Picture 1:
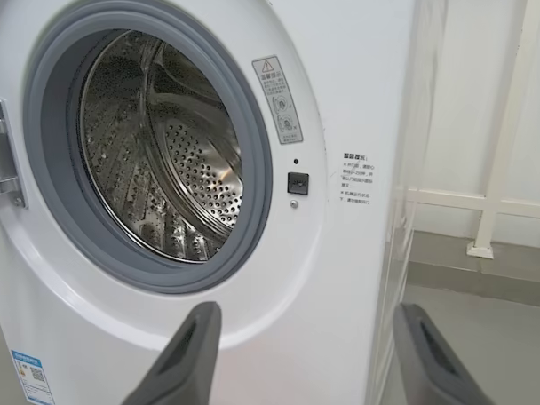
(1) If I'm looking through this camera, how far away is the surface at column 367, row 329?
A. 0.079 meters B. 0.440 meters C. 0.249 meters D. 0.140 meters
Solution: B
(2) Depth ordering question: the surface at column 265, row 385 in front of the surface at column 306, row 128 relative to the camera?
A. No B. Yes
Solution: A
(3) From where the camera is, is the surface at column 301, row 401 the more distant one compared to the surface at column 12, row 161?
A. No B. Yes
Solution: A
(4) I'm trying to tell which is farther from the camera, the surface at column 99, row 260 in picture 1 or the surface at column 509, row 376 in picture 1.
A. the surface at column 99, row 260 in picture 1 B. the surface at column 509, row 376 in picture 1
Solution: B
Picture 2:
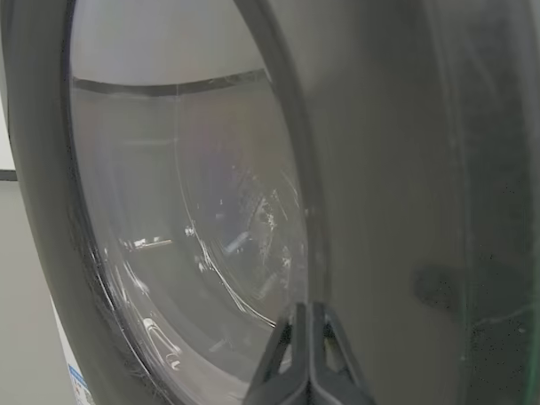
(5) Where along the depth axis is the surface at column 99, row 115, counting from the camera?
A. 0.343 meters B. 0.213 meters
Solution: A
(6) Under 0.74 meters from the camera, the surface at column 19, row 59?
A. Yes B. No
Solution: A
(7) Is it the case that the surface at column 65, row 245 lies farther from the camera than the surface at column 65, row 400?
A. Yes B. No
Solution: B
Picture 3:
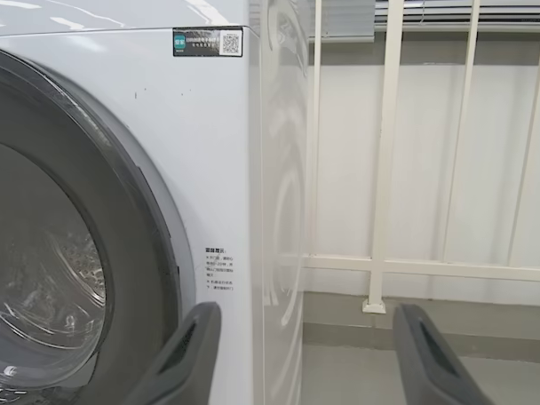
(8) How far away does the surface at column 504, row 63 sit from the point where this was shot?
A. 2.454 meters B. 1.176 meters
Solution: B
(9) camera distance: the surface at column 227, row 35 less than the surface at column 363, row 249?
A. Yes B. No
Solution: A
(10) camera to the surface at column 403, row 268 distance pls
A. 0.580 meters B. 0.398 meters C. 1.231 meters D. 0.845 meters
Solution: C
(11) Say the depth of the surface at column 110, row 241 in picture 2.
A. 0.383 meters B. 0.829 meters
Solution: A
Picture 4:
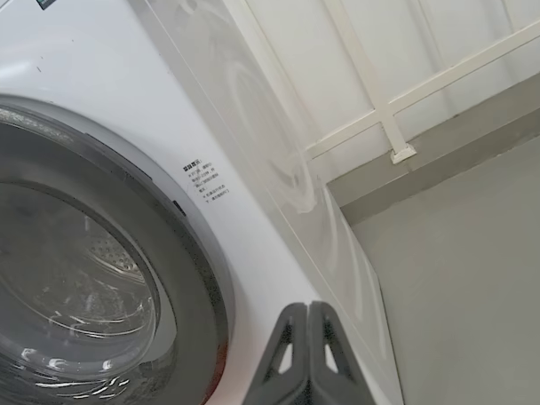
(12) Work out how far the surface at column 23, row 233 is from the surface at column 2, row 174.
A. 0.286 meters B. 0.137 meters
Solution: B
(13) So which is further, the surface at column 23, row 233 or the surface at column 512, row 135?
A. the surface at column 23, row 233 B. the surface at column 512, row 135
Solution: B
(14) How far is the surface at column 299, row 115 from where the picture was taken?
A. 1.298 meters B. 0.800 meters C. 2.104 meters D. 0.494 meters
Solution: A
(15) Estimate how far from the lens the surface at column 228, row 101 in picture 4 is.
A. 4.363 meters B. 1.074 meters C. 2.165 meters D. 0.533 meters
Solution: D
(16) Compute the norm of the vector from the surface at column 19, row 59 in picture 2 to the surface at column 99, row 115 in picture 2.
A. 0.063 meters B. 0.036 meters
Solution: A
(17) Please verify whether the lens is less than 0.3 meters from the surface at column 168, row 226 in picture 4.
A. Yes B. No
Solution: B
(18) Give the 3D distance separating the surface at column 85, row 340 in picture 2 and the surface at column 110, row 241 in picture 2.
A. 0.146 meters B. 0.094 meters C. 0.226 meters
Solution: B
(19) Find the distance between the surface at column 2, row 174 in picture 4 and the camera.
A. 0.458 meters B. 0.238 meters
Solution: A
